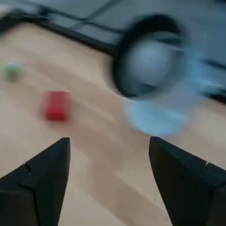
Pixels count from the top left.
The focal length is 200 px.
Please report the distance between the lens and the red block at (57, 105). I need it in cm.
=> I'd estimate 38.3 cm.
As seen in the photo, which lies farther from the camera: the spot at (114, 51) or the spot at (118, 11)?
=> The spot at (118, 11) is more distant.
From the camera, how far is the spot at (139, 85)? I need it in cm.
=> Estimated at 28.4 cm.
Tell me the distance from the viewpoint to the spot at (22, 96). I need it in cm.
=> Roughly 43.3 cm.
Compute the norm of the vector from the spot at (22, 96) to the red block at (57, 105). I need it in cm.
=> ~10.8 cm
